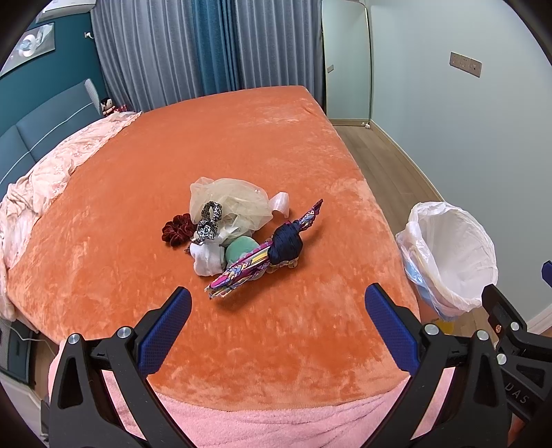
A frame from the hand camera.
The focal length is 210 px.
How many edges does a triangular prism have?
Nine edges
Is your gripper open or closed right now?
It is open
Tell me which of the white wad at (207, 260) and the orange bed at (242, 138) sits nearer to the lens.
the white wad
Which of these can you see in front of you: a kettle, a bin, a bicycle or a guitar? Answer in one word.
Bin
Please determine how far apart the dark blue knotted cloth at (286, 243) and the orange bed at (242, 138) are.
54.4 centimetres
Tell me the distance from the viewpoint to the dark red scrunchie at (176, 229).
41.2 centimetres
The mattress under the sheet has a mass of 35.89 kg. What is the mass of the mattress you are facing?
The mattress has a mass of 35.89 kg.
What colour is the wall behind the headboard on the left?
Dark teal
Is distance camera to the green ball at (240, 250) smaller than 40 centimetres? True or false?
true
